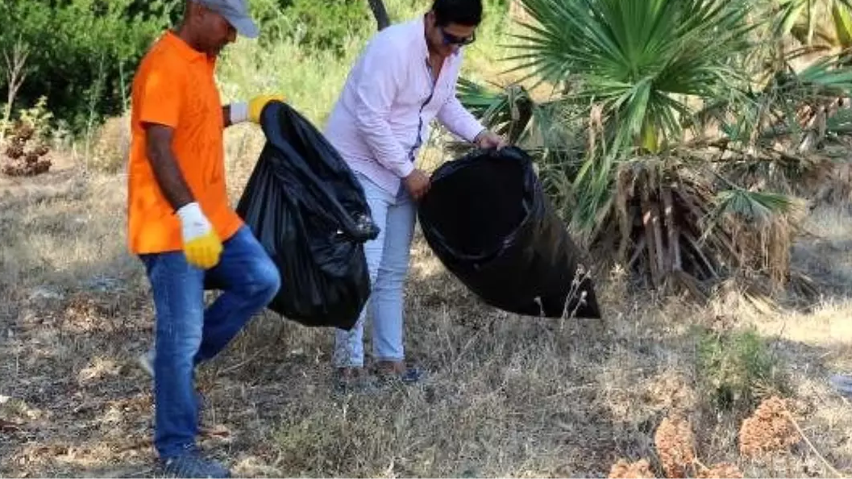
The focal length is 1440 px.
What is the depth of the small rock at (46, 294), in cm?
680.5
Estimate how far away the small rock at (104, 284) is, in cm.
703.7
